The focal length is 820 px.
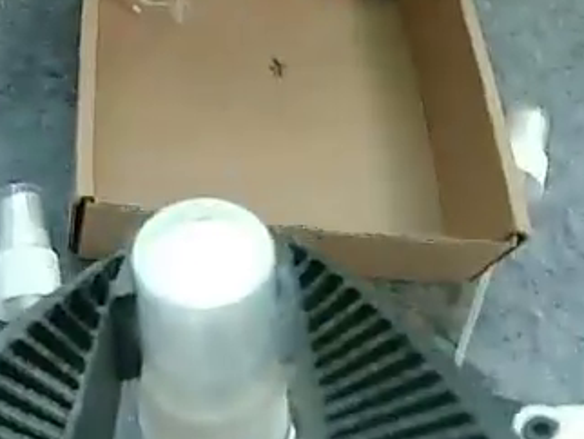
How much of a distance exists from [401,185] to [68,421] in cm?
23.0

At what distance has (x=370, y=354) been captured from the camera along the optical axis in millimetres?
107

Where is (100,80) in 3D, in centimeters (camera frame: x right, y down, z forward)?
(-7.1, -5.2, 29.7)

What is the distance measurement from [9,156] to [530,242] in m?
0.191

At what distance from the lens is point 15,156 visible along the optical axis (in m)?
0.271

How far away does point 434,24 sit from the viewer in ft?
1.110

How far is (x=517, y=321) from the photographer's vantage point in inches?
11.84

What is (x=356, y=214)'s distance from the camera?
0.302m

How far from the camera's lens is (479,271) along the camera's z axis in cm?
30.0

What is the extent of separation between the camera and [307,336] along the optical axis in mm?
112

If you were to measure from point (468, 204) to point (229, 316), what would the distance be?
0.650 feet

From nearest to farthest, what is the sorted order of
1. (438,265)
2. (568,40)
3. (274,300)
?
(274,300) → (438,265) → (568,40)

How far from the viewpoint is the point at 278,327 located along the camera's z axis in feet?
0.419

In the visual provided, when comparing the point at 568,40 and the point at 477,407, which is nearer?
the point at 477,407

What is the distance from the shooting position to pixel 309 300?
11.9cm

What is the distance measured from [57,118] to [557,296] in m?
0.190

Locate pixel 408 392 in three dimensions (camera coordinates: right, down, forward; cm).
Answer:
(1.4, 2.0, 10.1)

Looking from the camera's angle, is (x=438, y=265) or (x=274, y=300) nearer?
(x=274, y=300)

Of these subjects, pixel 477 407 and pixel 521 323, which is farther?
pixel 521 323

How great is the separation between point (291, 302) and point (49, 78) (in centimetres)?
19.7

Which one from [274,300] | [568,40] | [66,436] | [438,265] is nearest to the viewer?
[66,436]

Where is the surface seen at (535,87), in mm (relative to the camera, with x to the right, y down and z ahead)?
(101, -55, 352)
